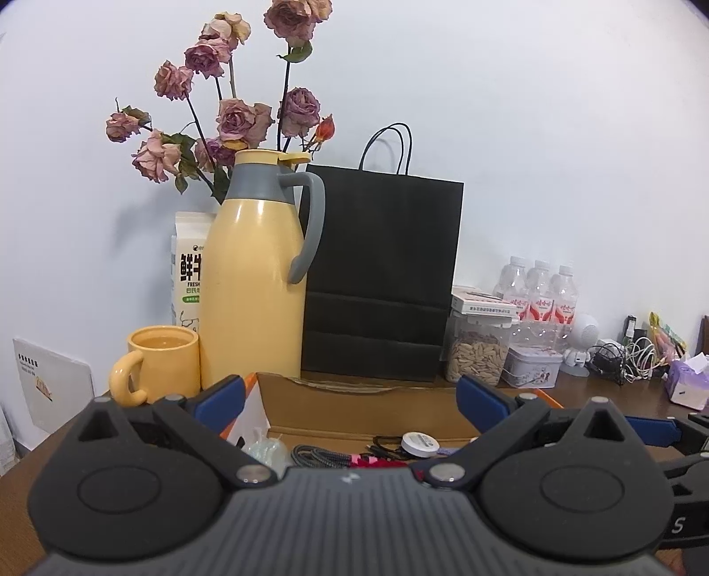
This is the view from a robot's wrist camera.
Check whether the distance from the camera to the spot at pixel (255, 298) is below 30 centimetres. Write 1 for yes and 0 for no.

0

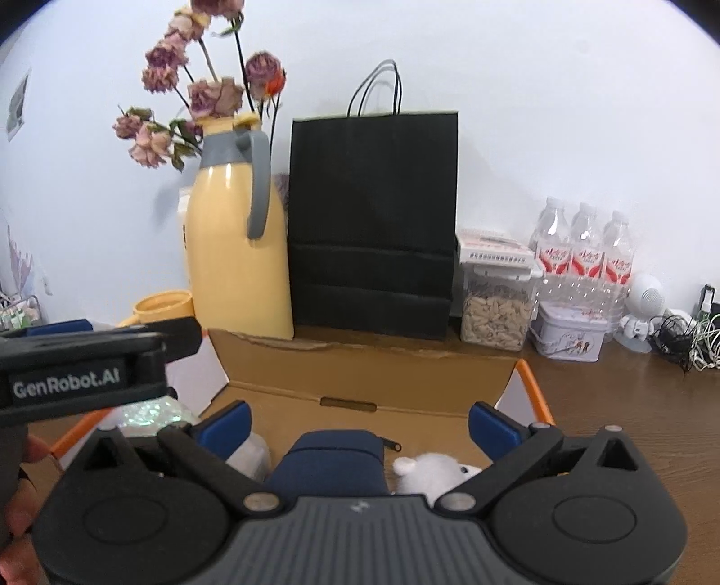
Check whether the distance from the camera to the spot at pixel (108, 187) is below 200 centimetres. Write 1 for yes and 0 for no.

1

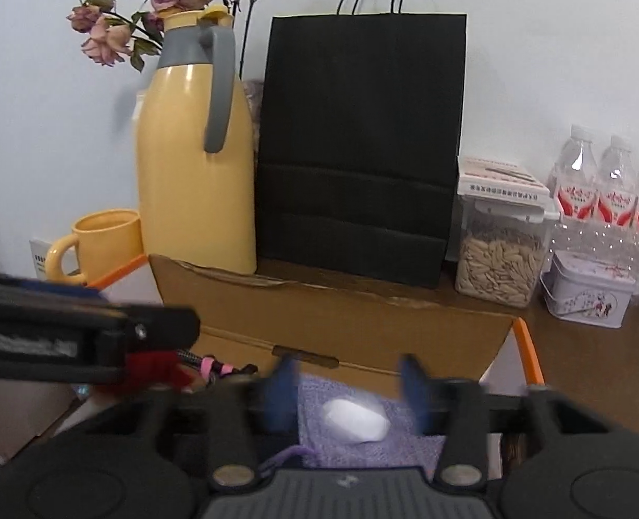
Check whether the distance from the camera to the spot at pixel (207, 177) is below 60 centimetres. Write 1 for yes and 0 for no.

1

